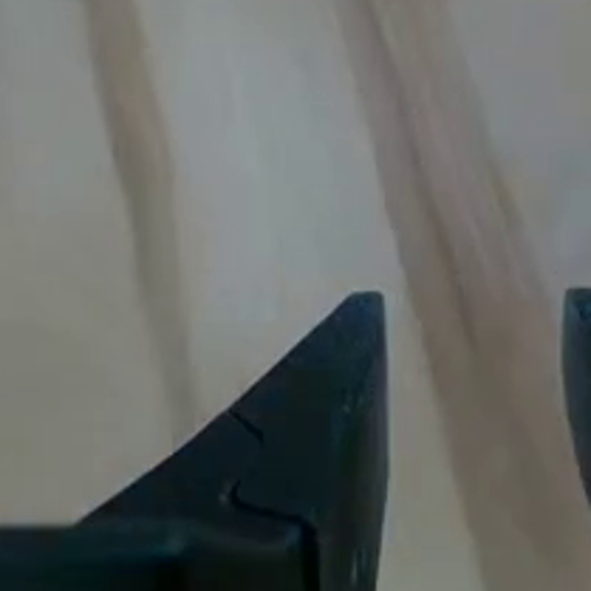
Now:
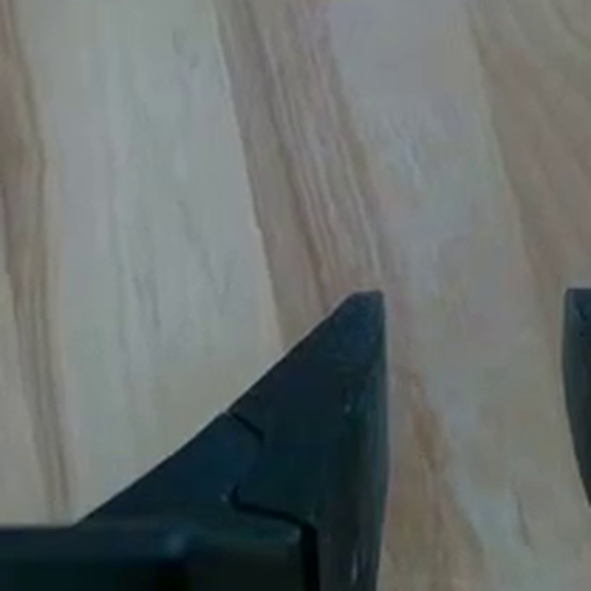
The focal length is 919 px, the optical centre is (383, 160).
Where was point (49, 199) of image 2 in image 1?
[176, 208]
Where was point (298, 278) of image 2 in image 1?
[435, 285]
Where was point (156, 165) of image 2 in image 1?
[284, 173]
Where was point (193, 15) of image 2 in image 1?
[318, 19]
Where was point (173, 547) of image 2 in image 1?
on the gripper
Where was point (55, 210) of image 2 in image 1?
[182, 220]
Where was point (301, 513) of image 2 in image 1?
on the gripper
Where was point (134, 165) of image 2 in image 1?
[261, 173]
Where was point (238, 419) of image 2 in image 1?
on the gripper
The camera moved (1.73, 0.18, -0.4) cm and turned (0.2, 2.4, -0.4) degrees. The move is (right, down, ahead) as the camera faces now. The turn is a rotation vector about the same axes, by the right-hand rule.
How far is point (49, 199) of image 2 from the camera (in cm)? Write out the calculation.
In image 1: (176, 208)
Lens distortion: small
With the camera's turn undone = (176, 208) rotated by (-0.2, -2.4, 0.4) degrees = (135, 210)
Parallax in x = 135 - 49 = 86 px
Pixels from centre = 135 - 383 = -248 px
Depth = (focal length * move right - pixels from centre * move ahead) / parallax = (919 * 1.73 - (-248) * (-0.4)) / 86 = (1589.87 - 99.2) / 86 = 1490.67 / 86 = 17.3 cm
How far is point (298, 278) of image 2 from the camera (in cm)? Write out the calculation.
In image 1: (435, 285)
Lens distortion: small
With the camera's turn undone = (435, 285) rotated by (-0.2, -2.4, 0.4) degrees = (396, 288)
Parallax in x = 396 - 298 = 98 px
Pixels from centre = 396 - 383 = 13 px
Depth = (focal length * move right - pixels from centre * move ahead) / parallax = (919 * 1.73 - 13 * (-0.4)) / 98 = (1589.87 - (-5.2)) / 98 = 1595.07 / 98 = 16.3 cm
